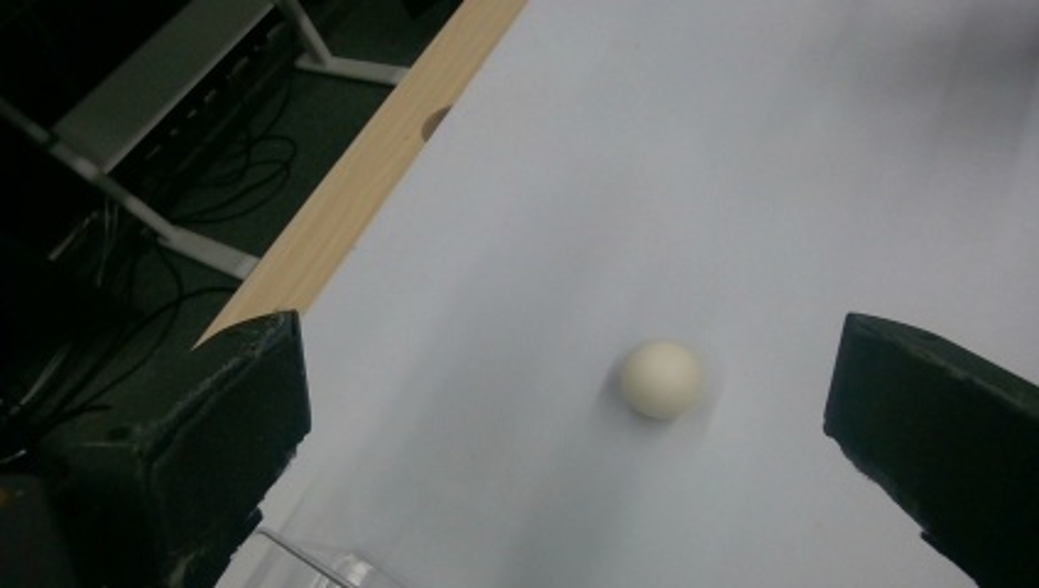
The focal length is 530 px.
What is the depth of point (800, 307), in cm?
29.5
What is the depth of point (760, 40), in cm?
40.4
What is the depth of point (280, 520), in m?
0.307
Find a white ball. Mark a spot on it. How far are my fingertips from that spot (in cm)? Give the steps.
Where the fingertips would meet: pixel (564, 329), depth ≈ 11.4 cm
White ball: pixel (662, 378), depth ≈ 25.6 cm
Forward = object depth - fingertip depth = 25.6 - 11.4 = 14.2 cm
Right of the fingertips ≈ 5.9 cm
Down from the fingertips ≈ 3.3 cm
Total distance = √(forward² + right² + down²) = √(14.2² + 5.9² + 3.3²) = 15.7 cm
